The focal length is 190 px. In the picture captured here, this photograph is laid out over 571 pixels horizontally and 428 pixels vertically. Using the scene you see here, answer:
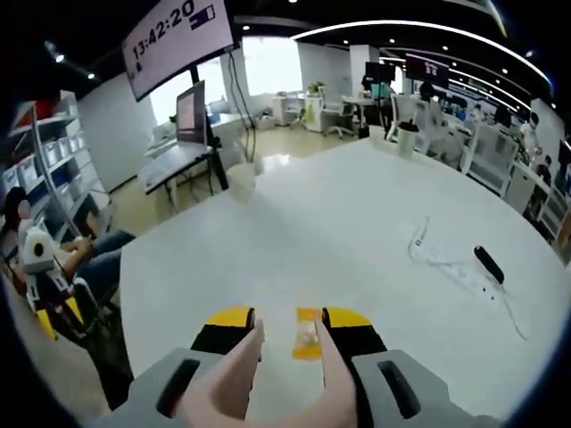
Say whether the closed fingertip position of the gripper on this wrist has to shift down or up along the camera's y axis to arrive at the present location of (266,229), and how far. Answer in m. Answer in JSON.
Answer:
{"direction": "up", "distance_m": 0.037}

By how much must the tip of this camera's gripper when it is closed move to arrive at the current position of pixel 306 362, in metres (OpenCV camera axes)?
(0.013, 0.134, 0.073)

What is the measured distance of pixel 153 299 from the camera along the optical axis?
0.927ft

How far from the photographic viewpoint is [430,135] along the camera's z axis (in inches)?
49.40

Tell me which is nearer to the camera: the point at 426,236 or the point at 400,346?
the point at 400,346

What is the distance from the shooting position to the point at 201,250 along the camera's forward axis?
1.234 ft

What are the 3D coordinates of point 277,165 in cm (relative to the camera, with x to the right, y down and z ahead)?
(-15.5, -74.9, 245.6)

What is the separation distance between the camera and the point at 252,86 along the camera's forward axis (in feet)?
12.139

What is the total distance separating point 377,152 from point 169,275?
0.831 meters

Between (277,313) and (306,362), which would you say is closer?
(306,362)

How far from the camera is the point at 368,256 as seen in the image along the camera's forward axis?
32.3 centimetres

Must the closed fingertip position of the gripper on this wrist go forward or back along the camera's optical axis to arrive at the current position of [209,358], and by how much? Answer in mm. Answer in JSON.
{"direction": "back", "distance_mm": 78}

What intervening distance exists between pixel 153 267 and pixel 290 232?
0.330m

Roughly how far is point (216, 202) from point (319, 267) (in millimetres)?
351

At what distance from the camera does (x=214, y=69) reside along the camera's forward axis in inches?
118.38

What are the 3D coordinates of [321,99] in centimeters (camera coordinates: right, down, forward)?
(61.9, -228.5, 297.5)

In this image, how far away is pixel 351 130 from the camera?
3.416 m

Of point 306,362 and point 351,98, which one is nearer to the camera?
point 306,362

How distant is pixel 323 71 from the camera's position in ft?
13.515

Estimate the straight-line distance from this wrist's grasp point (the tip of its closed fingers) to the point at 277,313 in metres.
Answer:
0.162

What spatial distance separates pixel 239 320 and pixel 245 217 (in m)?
0.378

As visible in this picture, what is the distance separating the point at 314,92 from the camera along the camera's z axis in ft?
10.329

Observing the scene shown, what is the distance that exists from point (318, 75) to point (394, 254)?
5717 millimetres

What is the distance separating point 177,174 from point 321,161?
1.613 feet

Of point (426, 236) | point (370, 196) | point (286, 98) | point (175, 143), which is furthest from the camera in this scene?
point (286, 98)

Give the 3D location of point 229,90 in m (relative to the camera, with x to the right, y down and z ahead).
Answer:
(-1.372, -3.054, 3.485)

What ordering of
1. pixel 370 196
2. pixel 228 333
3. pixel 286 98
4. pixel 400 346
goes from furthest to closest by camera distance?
pixel 286 98
pixel 370 196
pixel 400 346
pixel 228 333
